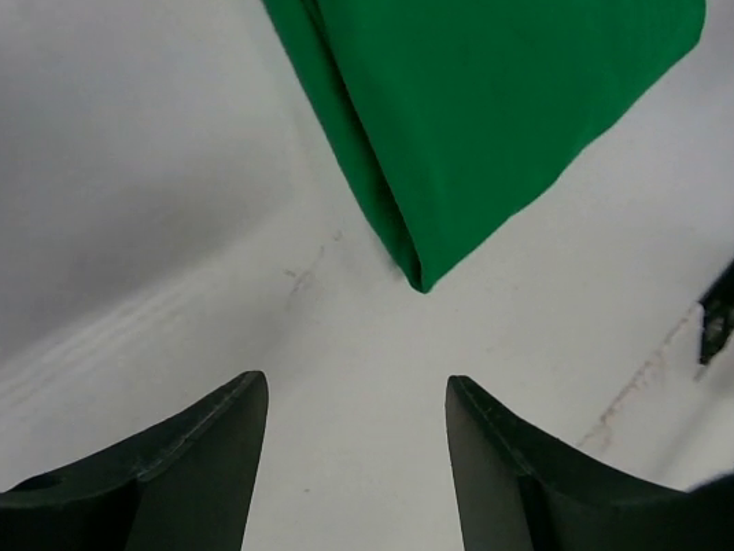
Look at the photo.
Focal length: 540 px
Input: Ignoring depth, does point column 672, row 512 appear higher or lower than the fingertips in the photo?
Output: lower
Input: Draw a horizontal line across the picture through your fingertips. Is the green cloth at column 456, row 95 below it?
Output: no
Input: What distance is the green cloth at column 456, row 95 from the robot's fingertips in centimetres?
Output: 13.0cm
